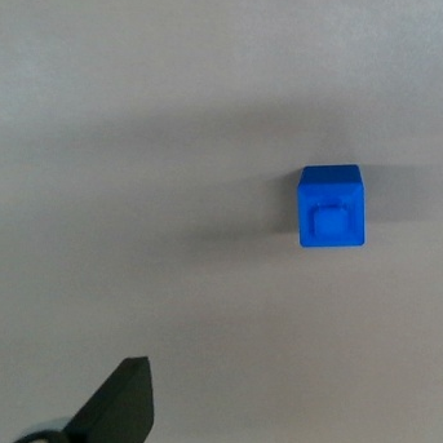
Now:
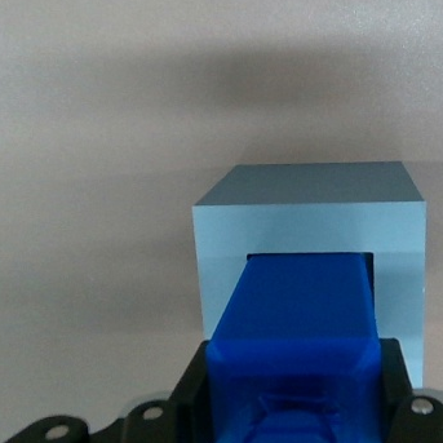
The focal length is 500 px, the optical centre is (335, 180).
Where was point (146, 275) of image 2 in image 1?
out of view
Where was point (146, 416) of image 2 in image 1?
on the gripper
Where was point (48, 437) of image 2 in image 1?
on the gripper
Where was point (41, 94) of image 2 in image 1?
out of view
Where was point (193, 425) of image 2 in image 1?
on the gripper
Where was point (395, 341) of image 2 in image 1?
on the gripper
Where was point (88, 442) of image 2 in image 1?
on the gripper
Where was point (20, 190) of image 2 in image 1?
[363, 25]
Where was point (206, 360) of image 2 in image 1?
on the gripper
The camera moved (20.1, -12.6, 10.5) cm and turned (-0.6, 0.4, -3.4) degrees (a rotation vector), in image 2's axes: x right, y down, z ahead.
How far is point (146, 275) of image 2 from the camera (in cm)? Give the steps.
Match in image 1: out of view, so can't triangulate
Depth ≈ 28.5 cm
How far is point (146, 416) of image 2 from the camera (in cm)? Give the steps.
Match in image 1: it moves with the camera, so can't triangulate
Depth ≈ 10.6 cm
